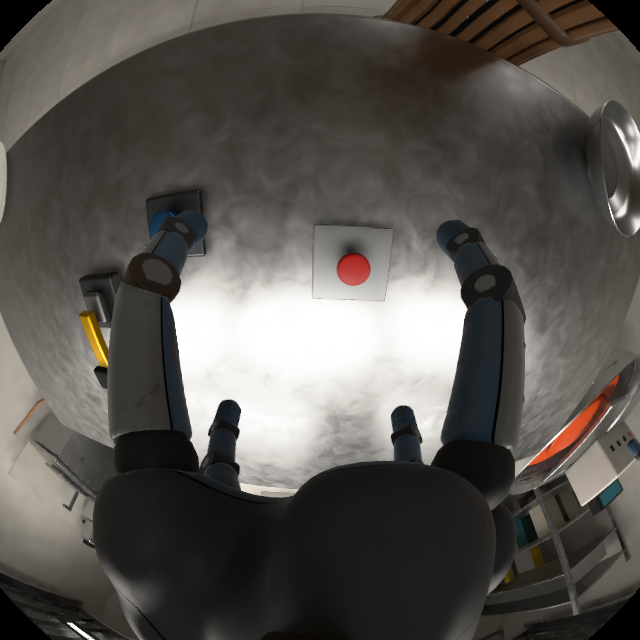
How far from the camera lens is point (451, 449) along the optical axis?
4.9 cm

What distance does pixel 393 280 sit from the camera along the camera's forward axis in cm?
35.6

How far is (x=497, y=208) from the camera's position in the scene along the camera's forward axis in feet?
0.956

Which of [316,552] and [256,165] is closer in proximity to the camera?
[316,552]

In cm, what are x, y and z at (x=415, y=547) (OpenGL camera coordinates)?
(1.1, -2.6, -1.9)

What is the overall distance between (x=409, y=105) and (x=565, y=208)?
1.129ft

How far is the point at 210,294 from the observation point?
37.0 cm

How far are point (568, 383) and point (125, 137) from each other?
1206 mm

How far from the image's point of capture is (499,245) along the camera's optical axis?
319 millimetres

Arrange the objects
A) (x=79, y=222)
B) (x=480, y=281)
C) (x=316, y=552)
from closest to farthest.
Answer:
1. (x=316, y=552)
2. (x=480, y=281)
3. (x=79, y=222)

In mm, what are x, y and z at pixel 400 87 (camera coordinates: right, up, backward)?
(106, 307, -218)

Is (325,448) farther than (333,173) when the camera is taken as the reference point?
Yes

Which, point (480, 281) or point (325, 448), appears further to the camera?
point (325, 448)

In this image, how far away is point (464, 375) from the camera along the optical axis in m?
0.060

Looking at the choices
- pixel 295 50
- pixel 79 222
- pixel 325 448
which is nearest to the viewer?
pixel 295 50

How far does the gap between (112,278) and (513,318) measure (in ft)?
1.654

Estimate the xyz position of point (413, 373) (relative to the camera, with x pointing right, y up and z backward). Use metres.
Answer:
(0.176, -0.100, -0.443)

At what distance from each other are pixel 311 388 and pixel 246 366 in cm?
12.8

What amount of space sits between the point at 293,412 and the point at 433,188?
18.77 inches

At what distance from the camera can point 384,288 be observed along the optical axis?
35.3 centimetres

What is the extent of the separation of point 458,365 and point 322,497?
0.195 feet

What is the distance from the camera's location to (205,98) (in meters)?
0.224

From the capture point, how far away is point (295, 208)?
1.014ft
